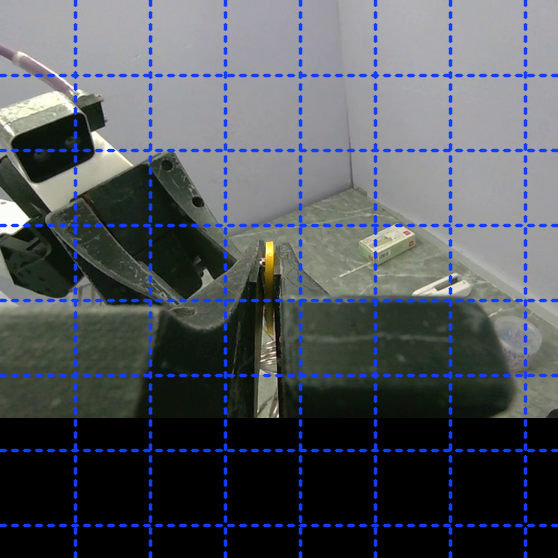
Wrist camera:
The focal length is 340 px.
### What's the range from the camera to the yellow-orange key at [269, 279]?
9.8 centimeters

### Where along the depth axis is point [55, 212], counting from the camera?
19.0 centimeters

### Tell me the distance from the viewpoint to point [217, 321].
4.1 centimeters

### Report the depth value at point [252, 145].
83.9 centimeters

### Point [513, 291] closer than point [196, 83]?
yes

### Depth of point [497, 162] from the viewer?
57.4 centimeters

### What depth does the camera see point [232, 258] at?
21.4 centimeters

